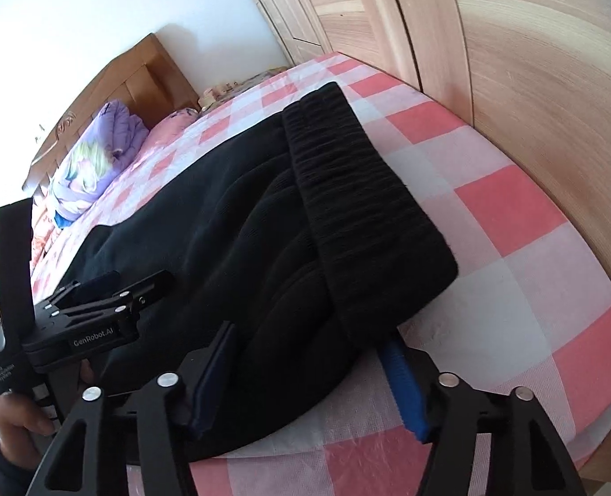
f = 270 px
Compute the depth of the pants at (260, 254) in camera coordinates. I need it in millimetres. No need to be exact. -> 142 mm
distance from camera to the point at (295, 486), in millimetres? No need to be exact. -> 90 mm
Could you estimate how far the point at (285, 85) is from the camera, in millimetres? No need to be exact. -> 386 mm
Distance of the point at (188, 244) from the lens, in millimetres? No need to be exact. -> 191 mm
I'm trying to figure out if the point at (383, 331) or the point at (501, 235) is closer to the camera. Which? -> the point at (383, 331)
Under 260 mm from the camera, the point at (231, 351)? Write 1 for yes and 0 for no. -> 1
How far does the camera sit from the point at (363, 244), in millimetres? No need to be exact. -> 105 mm
